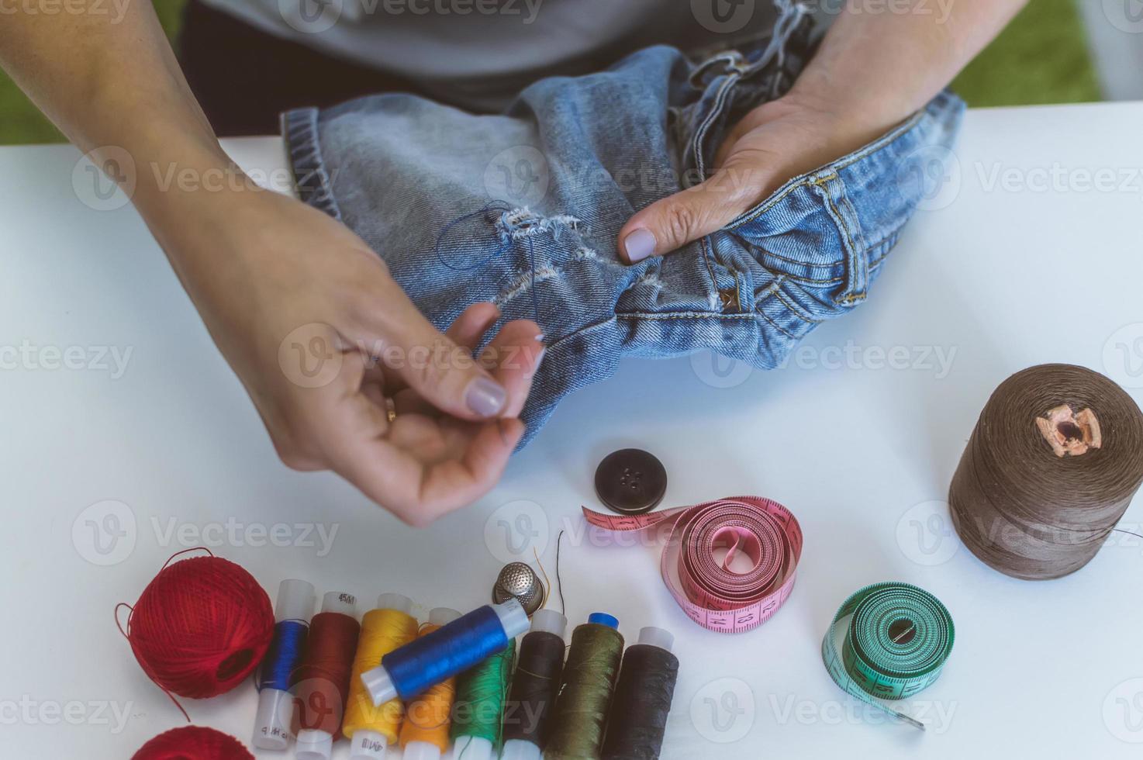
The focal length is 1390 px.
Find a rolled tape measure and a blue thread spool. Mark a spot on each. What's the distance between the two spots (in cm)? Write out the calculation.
Rolled tape measure: at (713, 576), depth ≈ 51.3 cm
Blue thread spool: at (284, 663), depth ≈ 50.8 cm
Difference in the image plane ≈ 16.1 cm
Depth difference = 51.3 - 50.8 = 0.5 cm
Distance = √(difference in the image plane² + depth difference²) = √(16.1² + 0.5²) = 16.1 cm
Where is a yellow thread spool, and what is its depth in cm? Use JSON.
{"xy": [368, 656], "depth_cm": 50.6}
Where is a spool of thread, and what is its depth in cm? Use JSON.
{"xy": [445, 651], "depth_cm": 49.4}
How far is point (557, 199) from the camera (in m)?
0.543
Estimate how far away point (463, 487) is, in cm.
45.8
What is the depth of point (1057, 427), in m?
0.487
